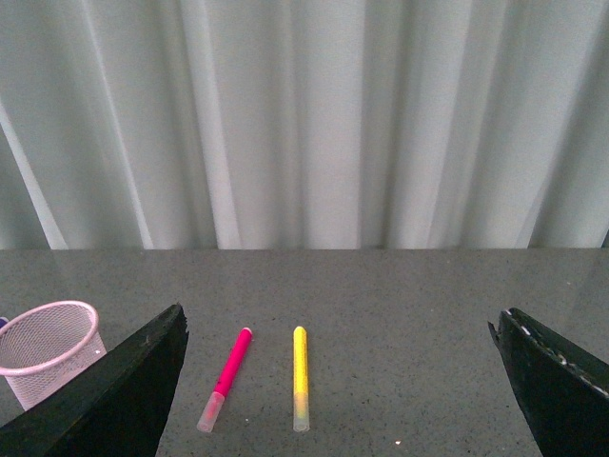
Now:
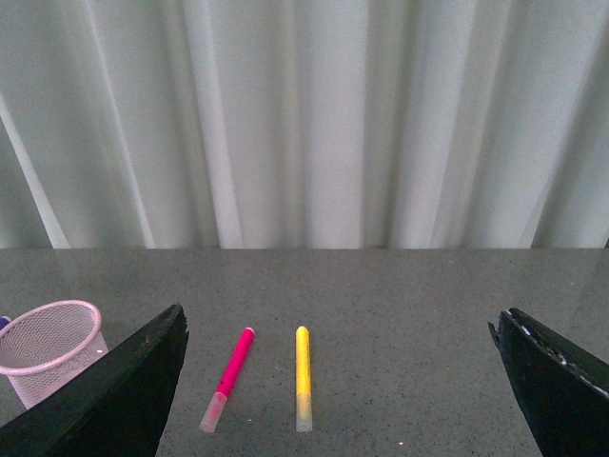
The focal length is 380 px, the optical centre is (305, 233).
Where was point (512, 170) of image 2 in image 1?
[509, 170]
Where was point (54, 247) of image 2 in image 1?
[52, 248]
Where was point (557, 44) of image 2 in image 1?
[552, 44]
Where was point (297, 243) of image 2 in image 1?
[295, 243]
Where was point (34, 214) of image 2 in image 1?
[32, 215]
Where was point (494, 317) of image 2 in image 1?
[492, 317]
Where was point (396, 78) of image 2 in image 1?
[393, 79]
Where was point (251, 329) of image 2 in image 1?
[249, 329]
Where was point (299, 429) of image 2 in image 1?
[296, 429]
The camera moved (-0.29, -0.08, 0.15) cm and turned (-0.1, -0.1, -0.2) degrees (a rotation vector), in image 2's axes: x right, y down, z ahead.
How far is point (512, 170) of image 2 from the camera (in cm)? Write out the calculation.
Same point in image 1: (509, 170)
Lens distortion: small
With the camera's turn undone = (509, 170) rotated by (0.1, 0.1, 0.2) degrees = (510, 170)
Shift in x = 510 − 512 = -2 px, too small to triangulate
Estimated depth ≈ 59.8 cm
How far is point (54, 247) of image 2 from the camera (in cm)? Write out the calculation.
Same point in image 1: (52, 248)
Lens distortion: small
With the camera's turn undone = (52, 248) rotated by (0.1, 0.1, 0.2) degrees = (53, 246)
Shift in x = 53 − 54 = -1 px, too small to triangulate
Estimated depth ≈ 66.5 cm
